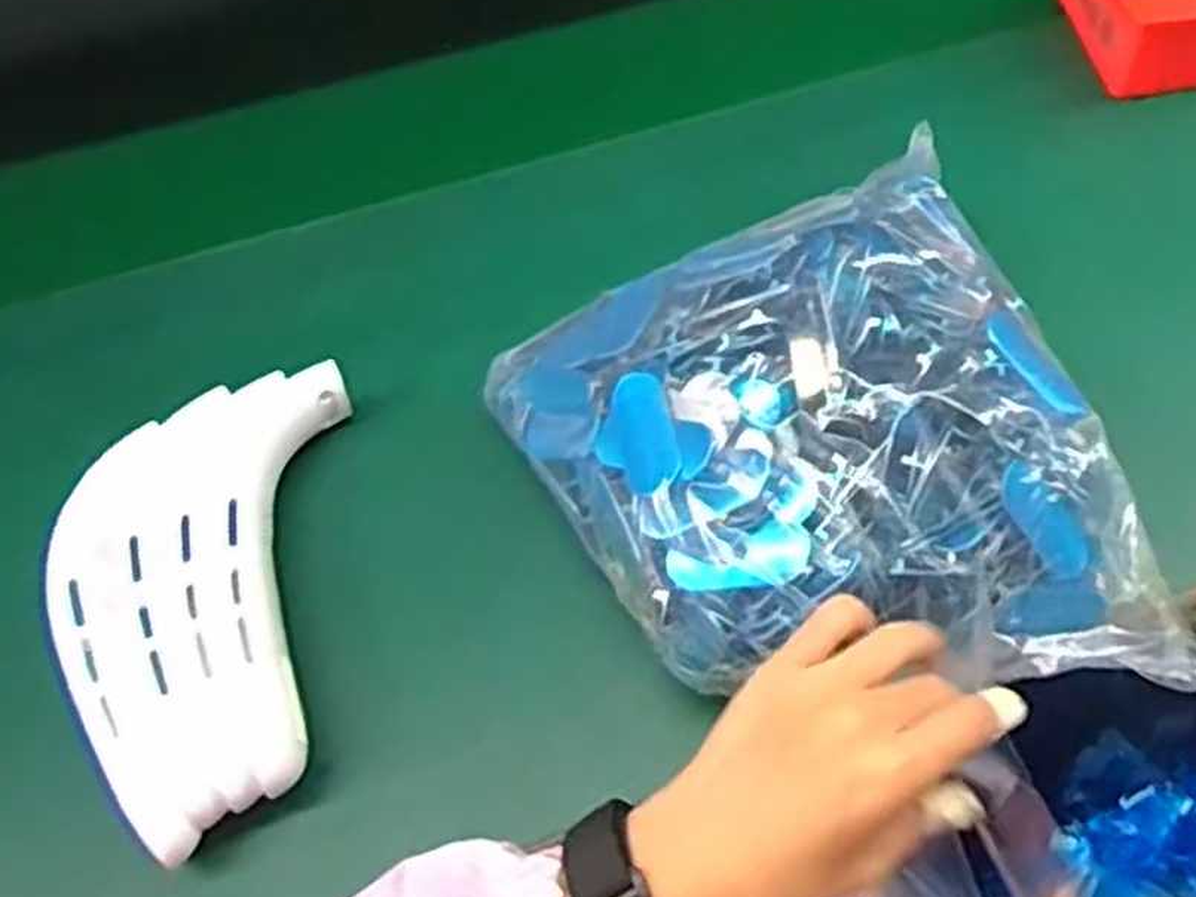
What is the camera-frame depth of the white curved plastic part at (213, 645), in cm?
47.8
